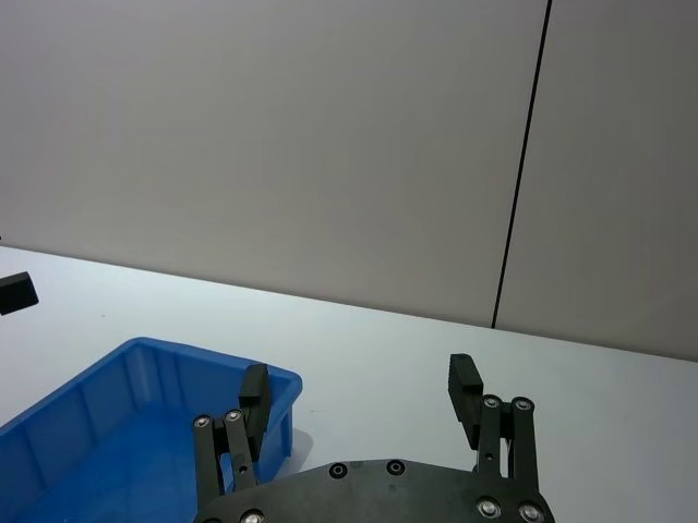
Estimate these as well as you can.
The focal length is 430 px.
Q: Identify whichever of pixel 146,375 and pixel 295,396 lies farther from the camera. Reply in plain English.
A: For pixel 146,375 versus pixel 295,396, the deeper object is pixel 146,375.
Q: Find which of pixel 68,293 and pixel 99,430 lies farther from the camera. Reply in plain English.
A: Ranking pixel 68,293 and pixel 99,430 by depth, the farther comes out as pixel 68,293.
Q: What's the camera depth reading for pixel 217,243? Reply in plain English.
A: In camera coordinates, pixel 217,243 has a depth of 64.8 cm.
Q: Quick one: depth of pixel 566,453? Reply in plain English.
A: Seen from the camera, pixel 566,453 lies at a depth of 38.0 cm.
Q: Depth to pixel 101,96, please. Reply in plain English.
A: The distance between the lens and pixel 101,96 is 60.0 cm.
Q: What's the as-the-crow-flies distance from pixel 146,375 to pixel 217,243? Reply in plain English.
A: Measured point to point, pixel 146,375 and pixel 217,243 are 27.7 cm apart.
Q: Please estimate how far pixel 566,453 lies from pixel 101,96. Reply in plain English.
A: The estimated distance from pixel 101,96 to pixel 566,453 is 71.1 cm.
